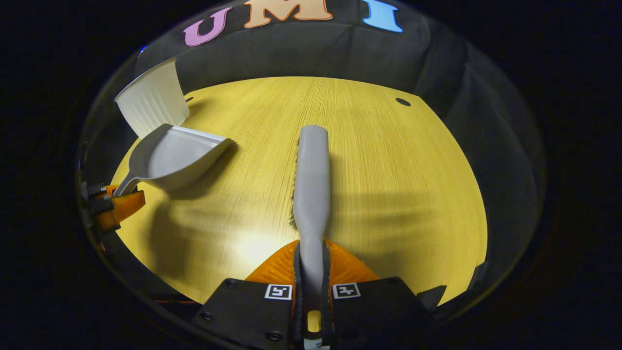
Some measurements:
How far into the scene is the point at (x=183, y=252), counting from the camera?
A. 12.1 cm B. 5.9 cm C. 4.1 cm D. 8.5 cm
A
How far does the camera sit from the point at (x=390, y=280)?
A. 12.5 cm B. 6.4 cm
B
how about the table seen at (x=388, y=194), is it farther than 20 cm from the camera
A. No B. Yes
A
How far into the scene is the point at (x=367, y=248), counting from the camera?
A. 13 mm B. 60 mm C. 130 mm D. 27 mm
C
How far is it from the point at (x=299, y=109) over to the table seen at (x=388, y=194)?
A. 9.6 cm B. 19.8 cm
B
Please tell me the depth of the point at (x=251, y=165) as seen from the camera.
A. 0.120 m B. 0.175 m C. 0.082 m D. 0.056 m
B
